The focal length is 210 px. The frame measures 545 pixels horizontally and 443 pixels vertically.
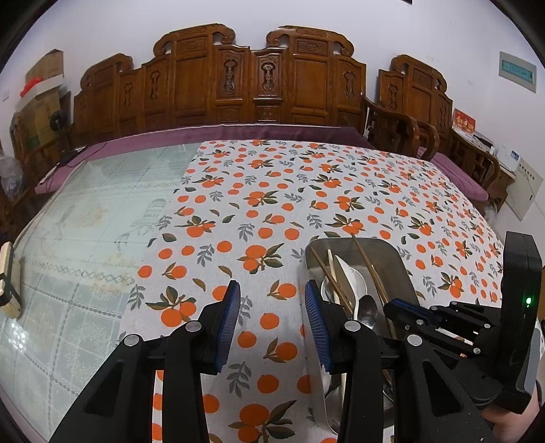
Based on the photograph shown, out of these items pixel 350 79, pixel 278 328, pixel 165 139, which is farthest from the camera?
pixel 350 79

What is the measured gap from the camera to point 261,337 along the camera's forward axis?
0.201 m

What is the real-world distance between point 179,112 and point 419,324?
138.9cm

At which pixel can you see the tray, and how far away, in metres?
(398, 261), 0.221 metres

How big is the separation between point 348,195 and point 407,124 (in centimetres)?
59.5

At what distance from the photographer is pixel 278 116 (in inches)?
44.41

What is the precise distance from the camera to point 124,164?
51.0 cm

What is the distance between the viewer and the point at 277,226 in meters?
0.328

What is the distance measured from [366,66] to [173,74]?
1196 millimetres

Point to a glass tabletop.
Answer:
[77, 240]

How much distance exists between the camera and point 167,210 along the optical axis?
1.144 feet

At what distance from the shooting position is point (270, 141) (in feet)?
1.970

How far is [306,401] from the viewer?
0.148 m

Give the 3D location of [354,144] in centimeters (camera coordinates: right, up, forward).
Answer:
(40.1, 38.3, 94.5)

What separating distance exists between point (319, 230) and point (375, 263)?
102mm

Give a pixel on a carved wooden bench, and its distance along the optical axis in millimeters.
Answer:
[238, 88], 1046 millimeters

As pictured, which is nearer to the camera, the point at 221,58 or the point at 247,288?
the point at 247,288

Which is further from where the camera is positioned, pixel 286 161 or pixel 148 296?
pixel 286 161

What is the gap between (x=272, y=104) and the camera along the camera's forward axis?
43.06 inches

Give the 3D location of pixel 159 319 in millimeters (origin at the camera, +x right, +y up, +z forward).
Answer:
(-133, -113, 203)

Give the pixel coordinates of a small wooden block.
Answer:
(2,283)
